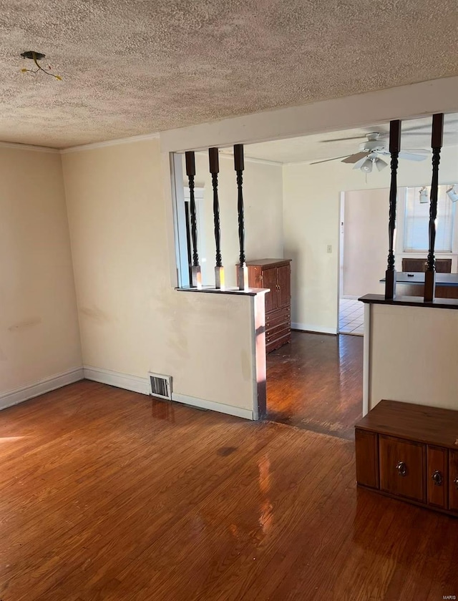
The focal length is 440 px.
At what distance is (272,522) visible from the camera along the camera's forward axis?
2295 mm

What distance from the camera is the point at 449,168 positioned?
5.00 m

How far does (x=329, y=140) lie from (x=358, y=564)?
360cm

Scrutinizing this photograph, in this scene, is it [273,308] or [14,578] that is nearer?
[14,578]

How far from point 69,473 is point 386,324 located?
226cm

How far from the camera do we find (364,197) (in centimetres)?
805

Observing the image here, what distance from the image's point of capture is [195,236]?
148 inches

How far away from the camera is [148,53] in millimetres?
1870

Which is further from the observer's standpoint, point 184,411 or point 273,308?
point 273,308

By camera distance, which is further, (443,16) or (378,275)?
(378,275)

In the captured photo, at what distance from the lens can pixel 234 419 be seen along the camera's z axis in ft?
11.6

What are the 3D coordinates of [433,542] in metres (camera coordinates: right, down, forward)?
(0.97, 1.15, 2.10)

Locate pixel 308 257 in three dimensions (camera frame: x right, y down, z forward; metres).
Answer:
(1.10, -0.60, 6.14)

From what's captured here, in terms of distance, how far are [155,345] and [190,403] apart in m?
0.61

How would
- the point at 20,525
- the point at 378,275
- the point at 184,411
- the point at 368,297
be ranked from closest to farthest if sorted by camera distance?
the point at 20,525 → the point at 368,297 → the point at 184,411 → the point at 378,275

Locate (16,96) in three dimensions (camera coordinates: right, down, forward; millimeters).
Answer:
(-1178, -1127, 2441)

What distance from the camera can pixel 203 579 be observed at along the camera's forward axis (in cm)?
195

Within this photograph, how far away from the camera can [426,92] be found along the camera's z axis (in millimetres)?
2482

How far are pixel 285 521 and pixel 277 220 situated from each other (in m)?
4.45

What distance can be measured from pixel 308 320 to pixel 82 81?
467 centimetres

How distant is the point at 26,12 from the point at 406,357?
2.57 meters

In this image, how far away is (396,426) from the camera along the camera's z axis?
2463 millimetres

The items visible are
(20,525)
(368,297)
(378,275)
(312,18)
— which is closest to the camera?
(312,18)
